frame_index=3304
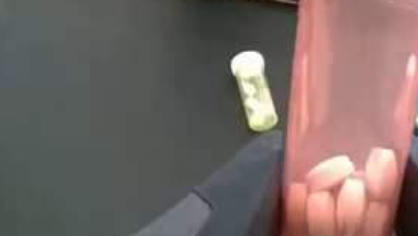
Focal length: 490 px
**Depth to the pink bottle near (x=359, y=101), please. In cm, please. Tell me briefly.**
The pink bottle near (x=359, y=101) sits about 7.7 cm away.

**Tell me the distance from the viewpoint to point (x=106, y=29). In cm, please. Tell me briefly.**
43.4 cm from the camera.

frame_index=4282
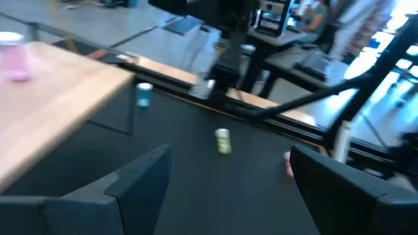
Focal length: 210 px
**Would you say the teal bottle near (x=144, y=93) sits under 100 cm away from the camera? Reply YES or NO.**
YES

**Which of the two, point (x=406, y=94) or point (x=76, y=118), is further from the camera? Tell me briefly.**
Point (x=406, y=94) lies farther out.

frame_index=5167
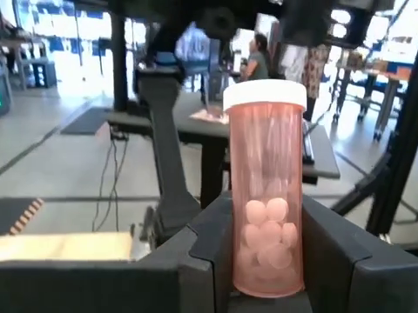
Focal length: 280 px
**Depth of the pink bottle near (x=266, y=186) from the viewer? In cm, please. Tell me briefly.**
Roughly 8.6 cm from the viewpoint.

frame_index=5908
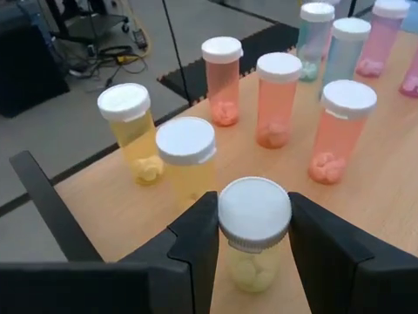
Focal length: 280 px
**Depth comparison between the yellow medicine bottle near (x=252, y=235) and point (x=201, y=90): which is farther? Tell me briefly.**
Point (x=201, y=90) is farther.

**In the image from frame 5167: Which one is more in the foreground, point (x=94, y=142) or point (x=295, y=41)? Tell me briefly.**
It looks like point (x=295, y=41) is nearer.

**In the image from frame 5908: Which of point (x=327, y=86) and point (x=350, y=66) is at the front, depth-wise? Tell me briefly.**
It's point (x=327, y=86).

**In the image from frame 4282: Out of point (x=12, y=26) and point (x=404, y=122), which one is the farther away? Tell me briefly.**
Point (x=404, y=122) is the more distant one.

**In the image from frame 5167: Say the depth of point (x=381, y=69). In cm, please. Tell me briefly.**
Approximately 405.7 cm.

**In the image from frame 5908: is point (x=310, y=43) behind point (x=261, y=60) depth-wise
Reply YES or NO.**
YES

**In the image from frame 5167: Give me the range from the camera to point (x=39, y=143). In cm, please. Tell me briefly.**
329.7 cm, roughly.

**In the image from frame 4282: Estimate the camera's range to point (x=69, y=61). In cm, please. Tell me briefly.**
Close to 37.0 cm.

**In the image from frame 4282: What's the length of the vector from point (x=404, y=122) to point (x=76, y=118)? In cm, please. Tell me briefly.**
Straight line: 435.8 cm.

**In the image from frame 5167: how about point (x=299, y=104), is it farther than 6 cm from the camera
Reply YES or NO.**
YES

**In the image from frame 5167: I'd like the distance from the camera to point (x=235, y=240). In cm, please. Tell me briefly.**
8.8 cm.

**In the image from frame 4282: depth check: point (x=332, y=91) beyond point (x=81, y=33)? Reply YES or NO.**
NO

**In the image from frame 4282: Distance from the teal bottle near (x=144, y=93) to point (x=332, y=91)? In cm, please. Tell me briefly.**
It comes to 48.7 cm.

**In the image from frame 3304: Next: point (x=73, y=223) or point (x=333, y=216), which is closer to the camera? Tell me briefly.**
Going with point (x=333, y=216).

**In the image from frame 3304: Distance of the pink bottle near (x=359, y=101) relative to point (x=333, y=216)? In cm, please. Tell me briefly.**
Best guess: 2.3 cm.

